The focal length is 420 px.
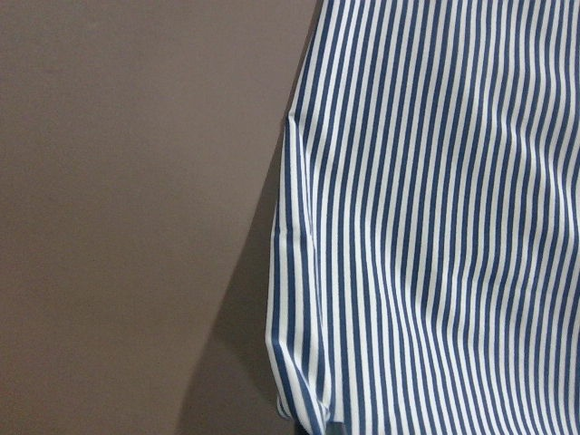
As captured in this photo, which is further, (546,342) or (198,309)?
(546,342)

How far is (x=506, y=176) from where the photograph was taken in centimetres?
24.6

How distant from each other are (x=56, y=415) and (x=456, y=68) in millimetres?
280

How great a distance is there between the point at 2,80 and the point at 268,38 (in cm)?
13.8

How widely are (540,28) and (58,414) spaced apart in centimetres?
34.1

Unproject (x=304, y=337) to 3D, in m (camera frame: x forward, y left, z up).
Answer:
(0.197, -0.007, -0.055)

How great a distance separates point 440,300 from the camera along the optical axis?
0.779ft

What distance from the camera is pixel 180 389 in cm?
21.1

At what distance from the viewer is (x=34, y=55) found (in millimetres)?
214

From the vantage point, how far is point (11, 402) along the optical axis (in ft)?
0.665

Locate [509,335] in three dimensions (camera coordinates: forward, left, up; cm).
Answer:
(24.7, -12.9, -6.8)

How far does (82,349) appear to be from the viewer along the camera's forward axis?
208mm

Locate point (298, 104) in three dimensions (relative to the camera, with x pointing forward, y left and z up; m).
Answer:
(0.226, -0.004, 0.062)

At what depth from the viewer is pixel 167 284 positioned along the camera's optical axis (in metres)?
0.214

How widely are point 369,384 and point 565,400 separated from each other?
0.129 metres

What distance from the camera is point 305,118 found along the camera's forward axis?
8.89 inches

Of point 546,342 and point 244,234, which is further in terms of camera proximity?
point 546,342

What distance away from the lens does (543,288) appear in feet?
0.818

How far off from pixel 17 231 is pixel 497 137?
0.263 meters

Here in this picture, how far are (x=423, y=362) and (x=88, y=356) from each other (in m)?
0.173

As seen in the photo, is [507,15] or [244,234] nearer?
[244,234]
